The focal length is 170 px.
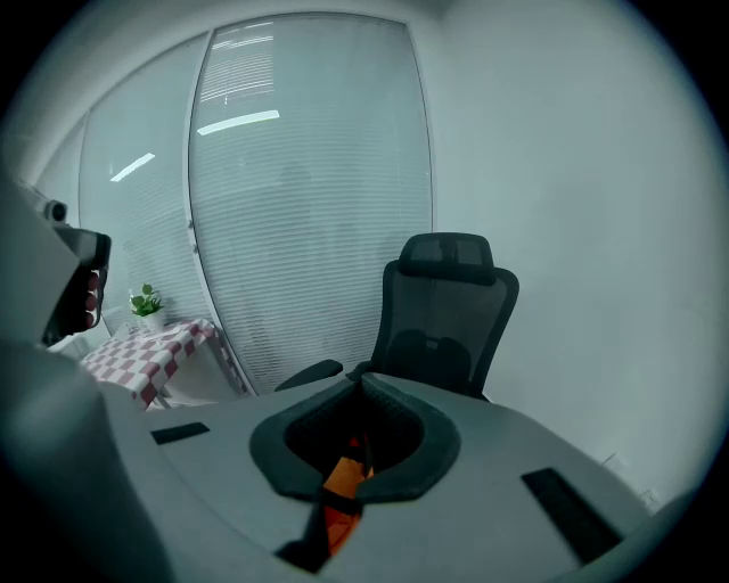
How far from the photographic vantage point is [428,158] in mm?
683

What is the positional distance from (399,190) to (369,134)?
0.930 ft

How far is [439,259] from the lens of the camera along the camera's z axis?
61.1 cm

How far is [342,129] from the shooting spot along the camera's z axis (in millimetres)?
565

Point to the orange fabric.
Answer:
(340, 477)

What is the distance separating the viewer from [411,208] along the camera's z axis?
75.3 centimetres

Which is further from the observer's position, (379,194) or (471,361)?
(379,194)

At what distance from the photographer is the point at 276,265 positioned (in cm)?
68.6

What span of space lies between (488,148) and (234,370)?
1.54 metres

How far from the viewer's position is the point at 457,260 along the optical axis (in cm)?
57.1

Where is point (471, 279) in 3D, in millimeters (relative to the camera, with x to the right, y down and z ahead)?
(378, -32, 546)

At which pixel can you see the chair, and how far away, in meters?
(445, 308), 0.593 meters

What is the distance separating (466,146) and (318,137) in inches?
24.24

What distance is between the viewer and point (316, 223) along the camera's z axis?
2.217ft

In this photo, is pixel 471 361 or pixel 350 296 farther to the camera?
pixel 350 296

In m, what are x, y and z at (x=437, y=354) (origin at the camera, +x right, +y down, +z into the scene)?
(0.272, 0.241, 0.575)

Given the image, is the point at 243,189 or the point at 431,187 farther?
the point at 431,187

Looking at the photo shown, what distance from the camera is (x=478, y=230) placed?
597mm

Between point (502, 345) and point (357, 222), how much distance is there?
2.583 ft
